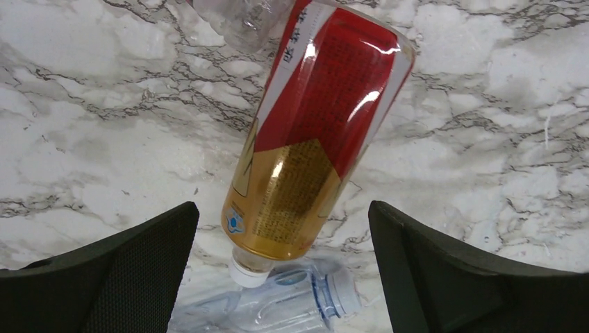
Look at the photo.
Can you estimate how far the surface at (442,201) is from the surface at (504,33)?
123 millimetres
Depth ordering question: the surface at (504,33) in front of the surface at (442,201) relative to the camera?
yes
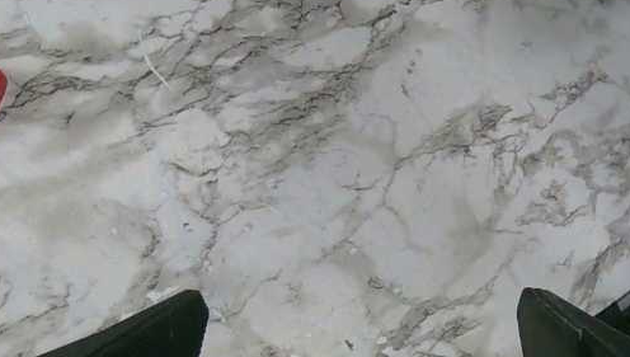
Can you estimate how far the surface at (446,248) is from the marble worktop located at (377,161)?
88 millimetres
Depth ordering question: the surface at (241,101) in front of the surface at (544,220) relative to the camera?
yes
